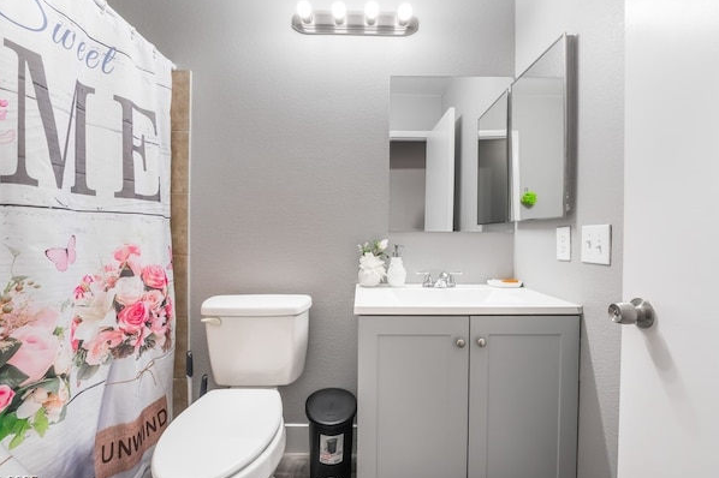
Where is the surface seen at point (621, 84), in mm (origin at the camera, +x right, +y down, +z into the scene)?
(775, -458, 1015)

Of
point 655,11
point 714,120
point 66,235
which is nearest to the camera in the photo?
point 714,120

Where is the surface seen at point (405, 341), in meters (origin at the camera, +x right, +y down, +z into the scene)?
(0.16, 0.36, 1.18)

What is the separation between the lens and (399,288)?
1.59 meters

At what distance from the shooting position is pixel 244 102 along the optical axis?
166 cm

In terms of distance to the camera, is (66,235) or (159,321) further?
(159,321)

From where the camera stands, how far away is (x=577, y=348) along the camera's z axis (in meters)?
1.18

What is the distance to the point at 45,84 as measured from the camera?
0.95 m

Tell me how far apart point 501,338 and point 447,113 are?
1.08 meters

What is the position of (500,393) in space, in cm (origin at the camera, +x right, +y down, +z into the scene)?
(49, 54, 118)

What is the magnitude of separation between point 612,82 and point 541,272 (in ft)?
2.41

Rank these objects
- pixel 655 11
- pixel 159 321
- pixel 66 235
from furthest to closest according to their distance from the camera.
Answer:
1. pixel 159 321
2. pixel 66 235
3. pixel 655 11

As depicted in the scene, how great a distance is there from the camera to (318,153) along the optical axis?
5.47 feet

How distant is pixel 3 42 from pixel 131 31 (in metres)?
0.52

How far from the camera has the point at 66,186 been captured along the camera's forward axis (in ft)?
3.33

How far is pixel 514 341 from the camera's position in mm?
1183

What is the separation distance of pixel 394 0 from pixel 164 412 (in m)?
2.22

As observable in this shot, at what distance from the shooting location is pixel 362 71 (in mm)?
1673

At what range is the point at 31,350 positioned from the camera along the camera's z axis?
0.91m

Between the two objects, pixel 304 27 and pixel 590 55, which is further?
pixel 304 27

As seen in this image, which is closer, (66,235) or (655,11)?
(655,11)

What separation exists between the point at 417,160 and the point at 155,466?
5.00 ft

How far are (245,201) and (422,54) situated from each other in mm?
1141
